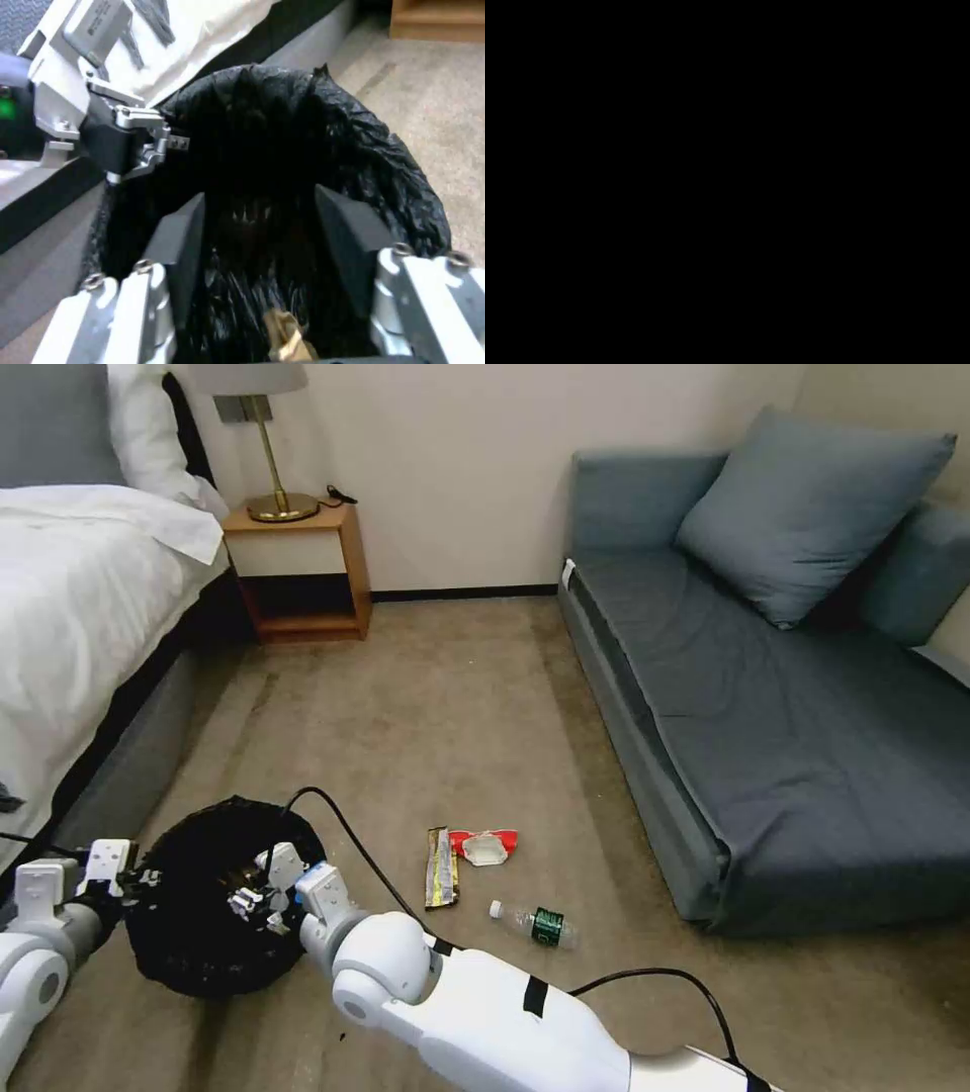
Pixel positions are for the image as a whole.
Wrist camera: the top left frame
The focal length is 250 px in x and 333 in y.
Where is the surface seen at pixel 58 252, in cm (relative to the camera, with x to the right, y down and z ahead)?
(-40.7, 12.1, 54.3)

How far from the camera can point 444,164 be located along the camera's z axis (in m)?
0.614

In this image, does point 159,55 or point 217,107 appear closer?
point 217,107

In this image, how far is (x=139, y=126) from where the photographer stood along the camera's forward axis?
0.187 metres

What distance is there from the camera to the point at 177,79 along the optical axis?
531 mm

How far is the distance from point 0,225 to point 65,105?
449mm

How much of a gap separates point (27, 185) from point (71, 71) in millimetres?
397

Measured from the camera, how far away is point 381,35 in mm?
1180

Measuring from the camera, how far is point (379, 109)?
2.690 ft

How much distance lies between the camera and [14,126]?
0.143m

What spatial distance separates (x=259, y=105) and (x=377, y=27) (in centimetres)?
131.3

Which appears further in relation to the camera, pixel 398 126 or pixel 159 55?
pixel 398 126

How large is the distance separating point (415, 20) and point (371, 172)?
3.867 ft

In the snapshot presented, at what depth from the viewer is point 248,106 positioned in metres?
0.251

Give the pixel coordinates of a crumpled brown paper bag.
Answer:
[285, 336]

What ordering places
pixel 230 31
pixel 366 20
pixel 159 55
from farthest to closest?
pixel 366 20 > pixel 230 31 > pixel 159 55

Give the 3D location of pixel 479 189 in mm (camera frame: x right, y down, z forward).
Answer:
(524, 16, 547)

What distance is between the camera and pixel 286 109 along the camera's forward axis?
0.805ft
